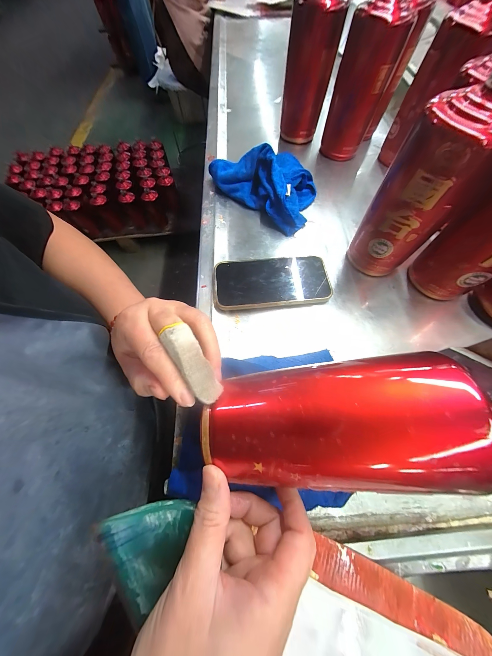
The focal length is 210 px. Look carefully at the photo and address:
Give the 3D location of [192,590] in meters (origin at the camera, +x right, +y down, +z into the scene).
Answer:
(-0.028, 0.137, 0.111)

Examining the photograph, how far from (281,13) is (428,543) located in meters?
1.415

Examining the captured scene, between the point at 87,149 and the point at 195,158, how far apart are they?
25.52 inches

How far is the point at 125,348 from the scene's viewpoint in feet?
0.598

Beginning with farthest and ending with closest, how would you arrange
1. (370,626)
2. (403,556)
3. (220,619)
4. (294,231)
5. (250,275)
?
(294,231) > (250,275) > (403,556) > (370,626) > (220,619)

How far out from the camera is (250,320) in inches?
11.36

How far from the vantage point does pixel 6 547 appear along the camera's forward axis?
0.392 ft

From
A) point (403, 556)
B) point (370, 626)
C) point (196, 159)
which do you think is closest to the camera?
point (370, 626)

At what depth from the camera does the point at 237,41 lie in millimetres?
763

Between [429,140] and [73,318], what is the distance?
34.3 cm

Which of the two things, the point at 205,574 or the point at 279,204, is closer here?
the point at 205,574

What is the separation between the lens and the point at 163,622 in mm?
105

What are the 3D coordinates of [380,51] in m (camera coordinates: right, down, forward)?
(0.203, -0.416, 0.320)

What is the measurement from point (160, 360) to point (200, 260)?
0.706 feet

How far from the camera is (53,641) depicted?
5.27 inches

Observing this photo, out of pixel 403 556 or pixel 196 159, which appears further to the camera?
pixel 196 159

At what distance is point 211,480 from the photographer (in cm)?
13.7

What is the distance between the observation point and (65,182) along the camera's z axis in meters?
1.028

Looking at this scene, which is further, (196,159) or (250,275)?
(196,159)

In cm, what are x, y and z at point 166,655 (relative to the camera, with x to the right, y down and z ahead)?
(-3.6, 14.9, 9.6)

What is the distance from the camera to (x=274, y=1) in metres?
0.784

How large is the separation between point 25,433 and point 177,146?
2041mm

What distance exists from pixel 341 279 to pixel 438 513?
273 mm
